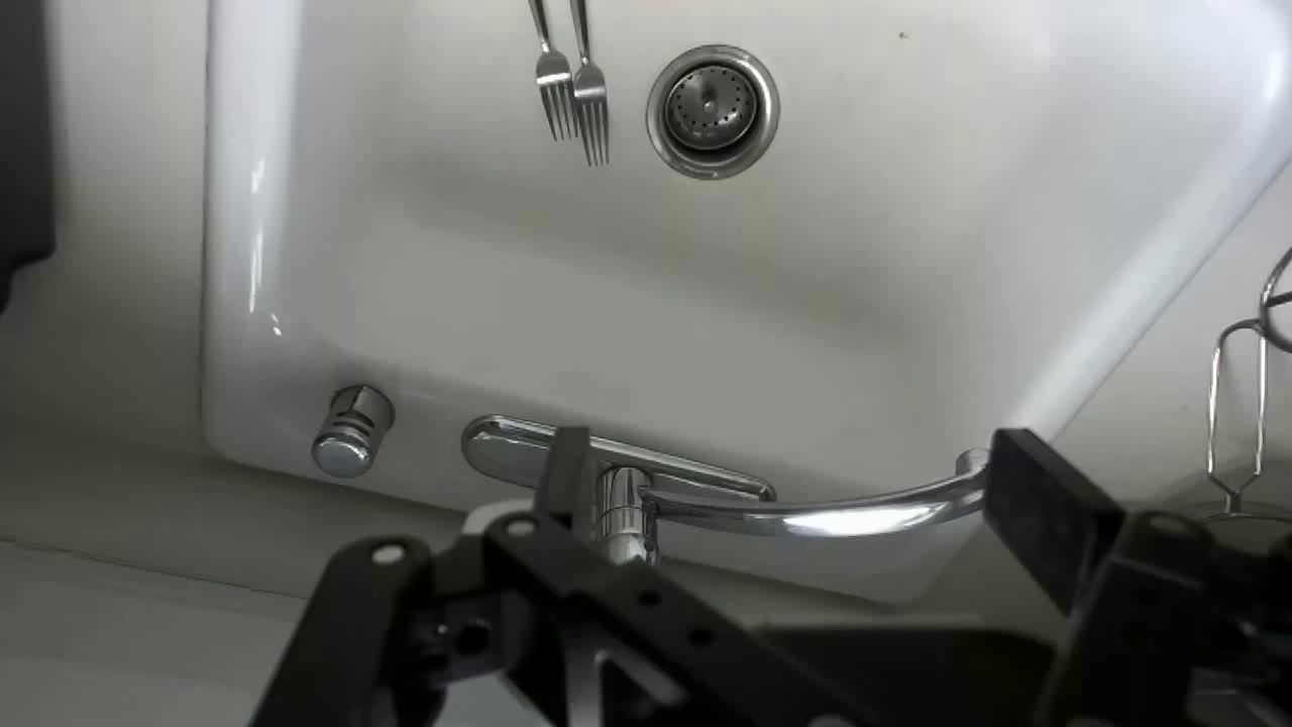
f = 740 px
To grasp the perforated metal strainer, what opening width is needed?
8 cm
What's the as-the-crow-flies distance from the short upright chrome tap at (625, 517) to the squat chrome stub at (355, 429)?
20 cm
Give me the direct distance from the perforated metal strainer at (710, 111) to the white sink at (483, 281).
25 cm
